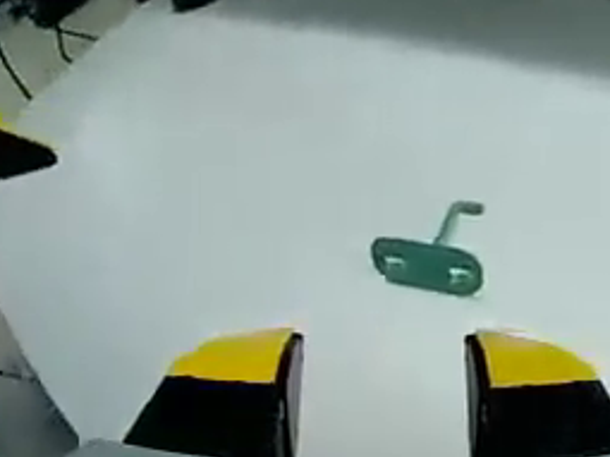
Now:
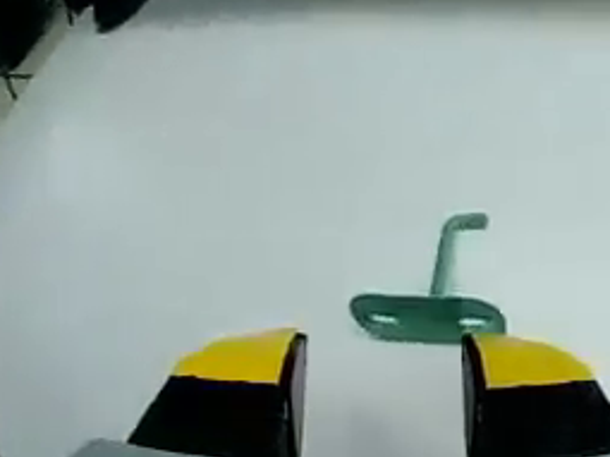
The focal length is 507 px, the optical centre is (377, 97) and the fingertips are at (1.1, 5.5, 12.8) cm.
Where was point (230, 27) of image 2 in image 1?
[296, 32]
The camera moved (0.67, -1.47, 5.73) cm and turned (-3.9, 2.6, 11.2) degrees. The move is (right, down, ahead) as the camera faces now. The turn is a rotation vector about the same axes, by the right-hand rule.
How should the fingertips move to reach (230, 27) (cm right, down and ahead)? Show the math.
Match in image 1: (296, 32)
Lens distortion: too large to triangulate
Estimated depth ~ 30.1 cm
Right of the camera ~ -9.0 cm
Down from the camera ~ -4.3 cm
Offset = (right, down, depth) - fingertips = (-9.0, -4.3, 30.1) - (1.1, 5.5, 12.8) = (-10.1, -9.8, 17.3) cm
Between the fingers? no
